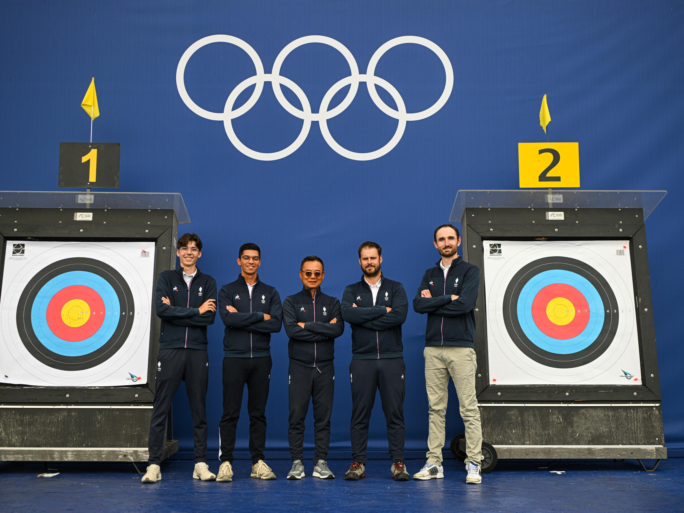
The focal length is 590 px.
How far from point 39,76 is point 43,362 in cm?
262

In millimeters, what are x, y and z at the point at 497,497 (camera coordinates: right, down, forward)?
(843, 1306, 3189)

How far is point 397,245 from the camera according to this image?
4.94 meters

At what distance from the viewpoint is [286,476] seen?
3.82 meters

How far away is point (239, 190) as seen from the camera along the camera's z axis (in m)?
5.01

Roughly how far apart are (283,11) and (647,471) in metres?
4.66

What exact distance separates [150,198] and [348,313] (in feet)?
5.44

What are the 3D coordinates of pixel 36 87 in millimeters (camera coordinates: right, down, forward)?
(-2676, -1481, 5136)

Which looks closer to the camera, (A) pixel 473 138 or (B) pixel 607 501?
(B) pixel 607 501

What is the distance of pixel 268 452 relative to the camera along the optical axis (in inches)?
183

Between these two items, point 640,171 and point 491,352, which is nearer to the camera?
point 491,352

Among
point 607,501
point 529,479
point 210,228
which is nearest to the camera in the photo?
point 607,501

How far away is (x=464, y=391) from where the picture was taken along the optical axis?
12.4 ft

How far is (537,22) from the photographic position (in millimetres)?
5296

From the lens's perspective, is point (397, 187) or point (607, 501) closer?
point (607, 501)

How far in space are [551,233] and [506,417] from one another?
1.35 meters

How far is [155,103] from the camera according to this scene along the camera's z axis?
201 inches

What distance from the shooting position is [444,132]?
5.15 meters

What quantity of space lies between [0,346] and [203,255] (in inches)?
63.0

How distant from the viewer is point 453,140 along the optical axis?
5143mm

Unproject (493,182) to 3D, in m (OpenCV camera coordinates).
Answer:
(1.30, -0.63, 5.06)

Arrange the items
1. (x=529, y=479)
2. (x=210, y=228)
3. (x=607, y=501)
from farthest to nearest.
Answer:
1. (x=210, y=228)
2. (x=529, y=479)
3. (x=607, y=501)

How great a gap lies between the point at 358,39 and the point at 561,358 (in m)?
3.20
